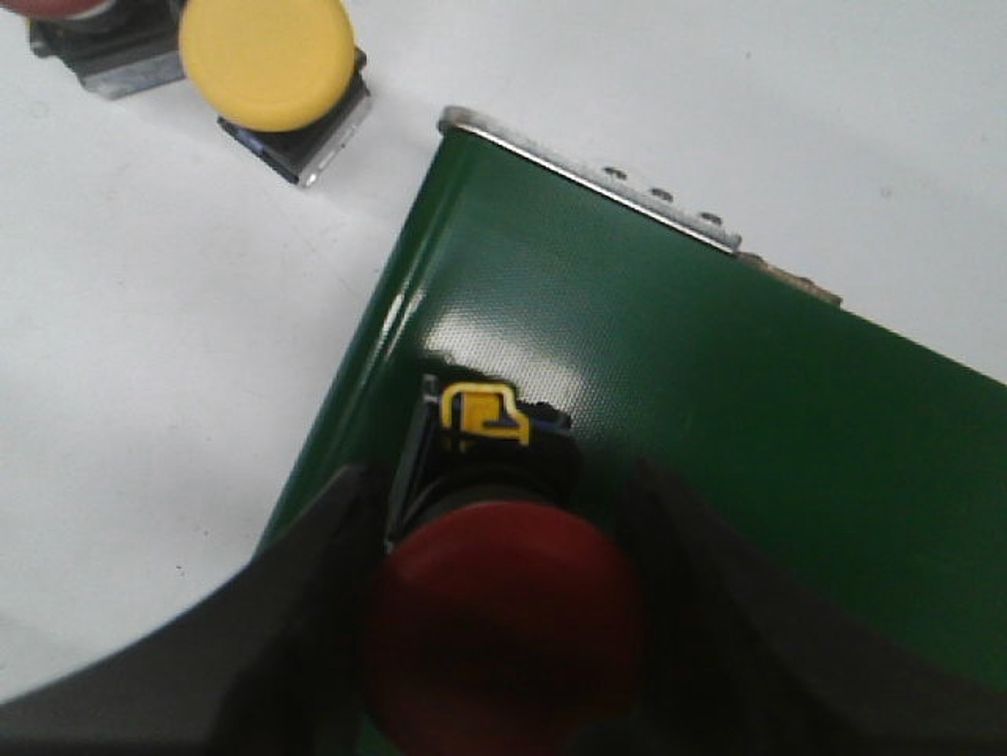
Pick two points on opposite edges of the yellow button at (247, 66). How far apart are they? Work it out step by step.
Actual size: about 3.7 cm
Opposite edges: (184, 66), (353, 66)
Size in the image = 353 - 184 = 169 px
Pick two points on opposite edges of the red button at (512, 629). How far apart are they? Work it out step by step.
Actual size: about 3.7 cm
Opposite edges: (362, 629), (642, 629)
Size in the image = 642 - 362 = 280 px
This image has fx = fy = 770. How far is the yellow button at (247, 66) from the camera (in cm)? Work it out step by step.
Distance from the camera = focal length * actual size / size in the image = 770 * 3.7 / 169 = 16.9 cm
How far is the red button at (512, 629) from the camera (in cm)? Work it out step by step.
Distance from the camera = focal length * actual size / size in the image = 770 * 3.7 / 280 = 10.2 cm
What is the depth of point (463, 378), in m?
0.188
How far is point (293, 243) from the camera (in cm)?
25.0
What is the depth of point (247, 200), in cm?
24.8
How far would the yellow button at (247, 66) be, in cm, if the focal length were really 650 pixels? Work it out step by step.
Distance from the camera = focal length * actual size / size in the image = 650 * 3.7 / 169 = 14.2 cm
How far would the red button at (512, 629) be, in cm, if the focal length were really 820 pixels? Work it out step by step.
Distance from the camera = focal length * actual size / size in the image = 820 * 3.7 / 280 = 10.8 cm
